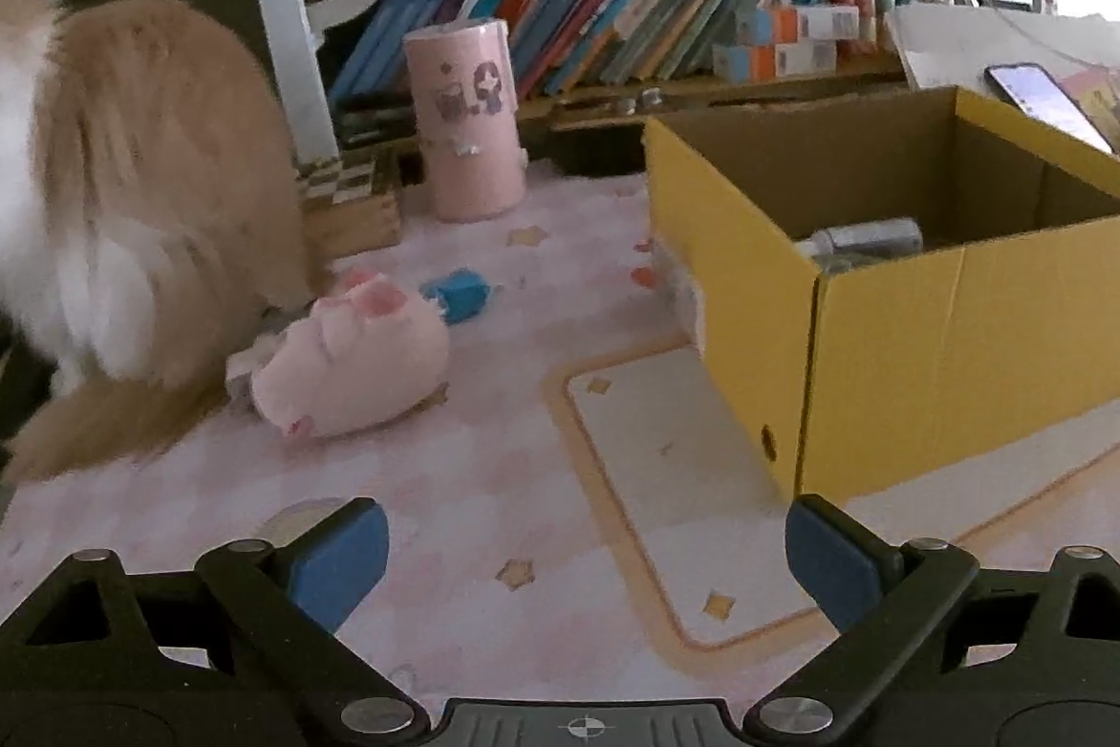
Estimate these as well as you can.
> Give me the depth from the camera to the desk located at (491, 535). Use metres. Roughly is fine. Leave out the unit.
0.30
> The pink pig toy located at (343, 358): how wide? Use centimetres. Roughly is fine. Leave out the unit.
7
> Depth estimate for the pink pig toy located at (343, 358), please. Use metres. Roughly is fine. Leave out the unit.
0.33
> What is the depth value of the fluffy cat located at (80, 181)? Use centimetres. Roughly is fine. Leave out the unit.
33
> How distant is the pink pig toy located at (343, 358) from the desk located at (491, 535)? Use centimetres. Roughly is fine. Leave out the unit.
11
